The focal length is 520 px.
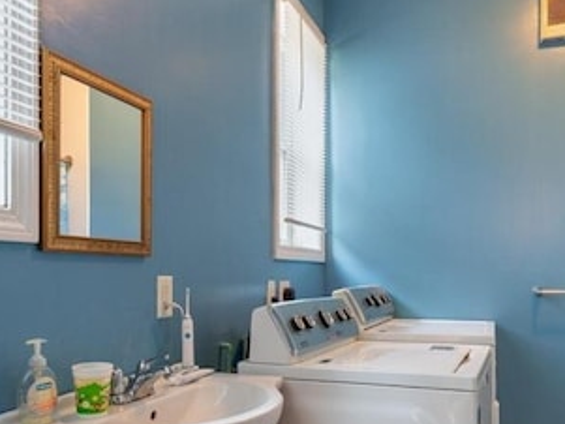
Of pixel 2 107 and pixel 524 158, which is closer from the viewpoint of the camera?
pixel 2 107

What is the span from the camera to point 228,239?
6.13 ft

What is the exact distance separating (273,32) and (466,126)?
42.6 inches

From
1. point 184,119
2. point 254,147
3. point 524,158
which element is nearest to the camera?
point 184,119

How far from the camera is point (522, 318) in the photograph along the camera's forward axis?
2.44m

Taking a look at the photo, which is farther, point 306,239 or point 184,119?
point 306,239

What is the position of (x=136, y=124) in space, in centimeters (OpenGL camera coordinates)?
(-38, 22, -145)

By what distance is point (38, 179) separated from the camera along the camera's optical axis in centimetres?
114

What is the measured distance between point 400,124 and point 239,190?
1.21 m

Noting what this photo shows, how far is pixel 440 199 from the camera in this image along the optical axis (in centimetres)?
268

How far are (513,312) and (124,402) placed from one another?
199 centimetres

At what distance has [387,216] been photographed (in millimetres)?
2778

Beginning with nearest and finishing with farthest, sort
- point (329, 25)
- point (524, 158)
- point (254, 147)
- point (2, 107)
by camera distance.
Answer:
point (2, 107) < point (254, 147) < point (524, 158) < point (329, 25)

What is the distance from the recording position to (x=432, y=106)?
2753 mm

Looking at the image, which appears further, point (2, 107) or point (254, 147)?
point (254, 147)

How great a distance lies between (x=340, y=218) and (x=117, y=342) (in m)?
1.76

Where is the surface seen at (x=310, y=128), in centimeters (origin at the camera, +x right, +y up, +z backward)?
(16, 41, -276)

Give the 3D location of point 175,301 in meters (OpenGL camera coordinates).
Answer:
(-0.31, -0.27, -1.55)

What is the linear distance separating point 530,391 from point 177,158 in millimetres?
1989

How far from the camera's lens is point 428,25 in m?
2.82

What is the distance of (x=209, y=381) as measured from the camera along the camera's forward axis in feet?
4.62

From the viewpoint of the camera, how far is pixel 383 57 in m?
2.89

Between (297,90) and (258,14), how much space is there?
47 cm
